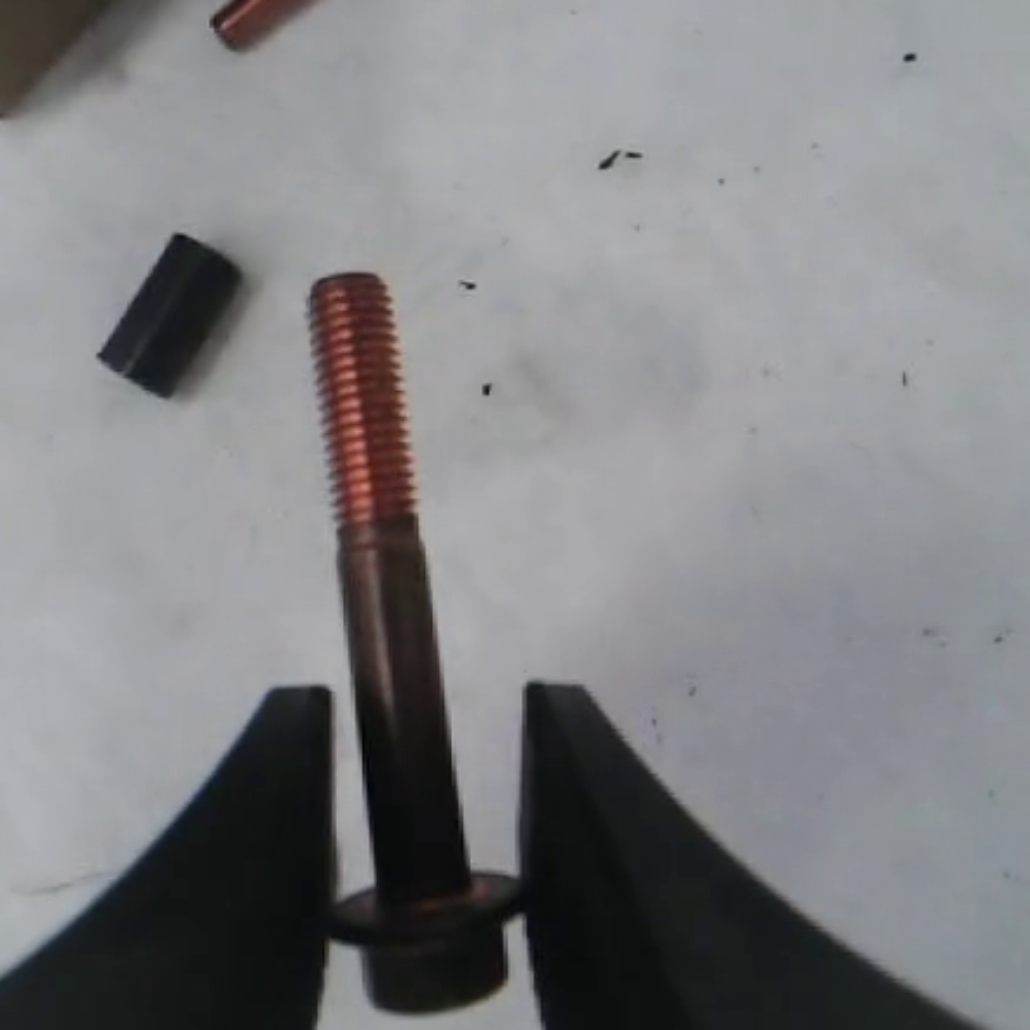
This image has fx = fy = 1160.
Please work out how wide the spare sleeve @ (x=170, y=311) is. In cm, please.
1.8

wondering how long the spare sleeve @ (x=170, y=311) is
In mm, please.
33

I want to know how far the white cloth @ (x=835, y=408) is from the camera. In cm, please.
25.9

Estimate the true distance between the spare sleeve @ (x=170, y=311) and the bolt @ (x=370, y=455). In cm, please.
13.7

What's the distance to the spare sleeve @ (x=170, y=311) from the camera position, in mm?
243

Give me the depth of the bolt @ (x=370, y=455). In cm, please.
11.8

